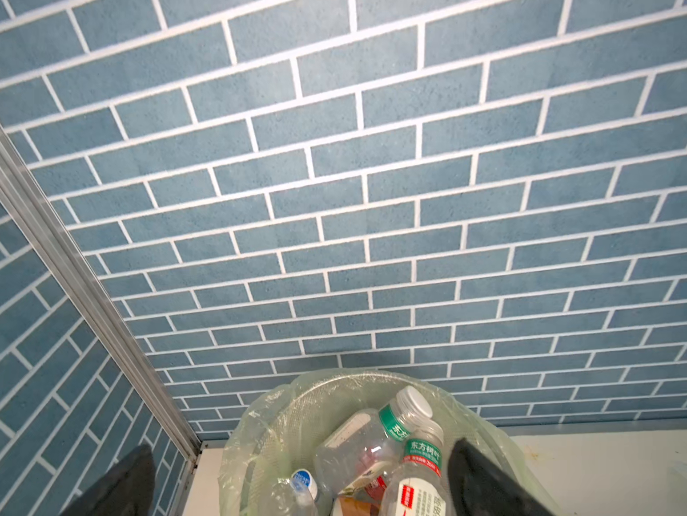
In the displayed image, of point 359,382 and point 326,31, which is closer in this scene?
point 326,31

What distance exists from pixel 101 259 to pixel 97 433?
0.266m

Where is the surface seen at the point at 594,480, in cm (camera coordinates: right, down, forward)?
(41.0, 34.5, 53.7)

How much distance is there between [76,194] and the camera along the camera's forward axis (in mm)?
368

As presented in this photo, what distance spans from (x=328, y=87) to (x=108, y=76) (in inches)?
9.66

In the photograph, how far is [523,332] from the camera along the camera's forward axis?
1.699 feet

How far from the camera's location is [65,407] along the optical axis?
36.9 centimetres

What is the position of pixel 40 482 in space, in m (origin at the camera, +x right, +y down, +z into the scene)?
(-0.402, 0.276, 0.319)

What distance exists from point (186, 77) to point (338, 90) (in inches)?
6.57

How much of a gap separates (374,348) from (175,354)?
0.369 meters

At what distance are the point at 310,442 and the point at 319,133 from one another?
1.221ft

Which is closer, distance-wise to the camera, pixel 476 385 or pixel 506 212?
pixel 506 212

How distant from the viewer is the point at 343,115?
1.151 feet

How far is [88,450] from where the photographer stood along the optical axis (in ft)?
1.291

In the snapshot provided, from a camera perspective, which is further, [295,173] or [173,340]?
[173,340]

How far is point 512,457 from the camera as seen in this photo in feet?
0.956

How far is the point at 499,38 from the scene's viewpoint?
0.330 meters

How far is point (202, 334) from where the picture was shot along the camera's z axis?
495mm

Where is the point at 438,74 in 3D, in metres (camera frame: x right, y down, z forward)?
(0.092, -0.174, 0.340)

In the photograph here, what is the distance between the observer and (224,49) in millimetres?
312

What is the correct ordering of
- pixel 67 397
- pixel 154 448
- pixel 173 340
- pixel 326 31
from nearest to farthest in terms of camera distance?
1. pixel 326 31
2. pixel 67 397
3. pixel 173 340
4. pixel 154 448

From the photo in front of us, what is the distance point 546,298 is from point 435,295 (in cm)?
15.8

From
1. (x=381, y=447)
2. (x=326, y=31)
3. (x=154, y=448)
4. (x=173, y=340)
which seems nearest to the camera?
(x=326, y=31)
